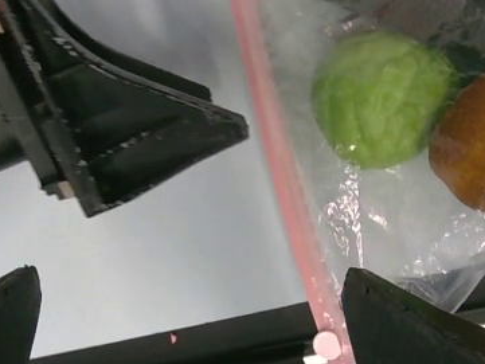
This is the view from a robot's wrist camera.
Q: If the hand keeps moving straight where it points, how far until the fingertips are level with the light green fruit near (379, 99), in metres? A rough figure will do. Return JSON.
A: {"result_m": 0.13}
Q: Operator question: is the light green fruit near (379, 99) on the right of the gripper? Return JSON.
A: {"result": true}
